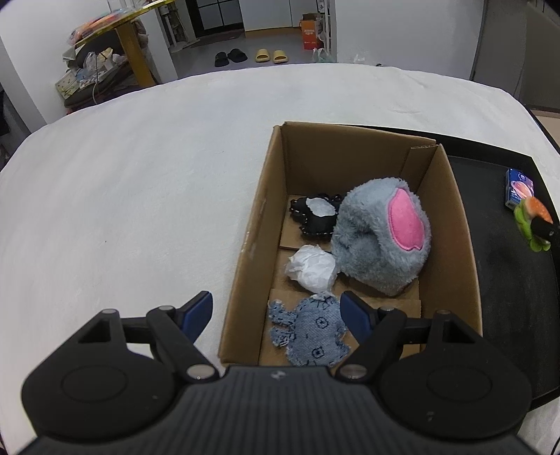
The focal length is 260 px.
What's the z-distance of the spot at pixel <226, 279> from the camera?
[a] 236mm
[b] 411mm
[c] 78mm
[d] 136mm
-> [a]
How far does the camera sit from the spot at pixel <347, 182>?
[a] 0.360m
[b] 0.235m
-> [b]
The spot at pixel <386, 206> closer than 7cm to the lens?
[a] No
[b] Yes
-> [a]
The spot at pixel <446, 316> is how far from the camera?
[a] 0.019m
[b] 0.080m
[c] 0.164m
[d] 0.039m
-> [b]
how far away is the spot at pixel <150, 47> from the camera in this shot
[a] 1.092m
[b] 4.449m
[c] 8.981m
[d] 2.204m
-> [a]
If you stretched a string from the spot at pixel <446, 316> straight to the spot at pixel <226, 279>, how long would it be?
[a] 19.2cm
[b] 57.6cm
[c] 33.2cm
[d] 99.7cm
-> [a]
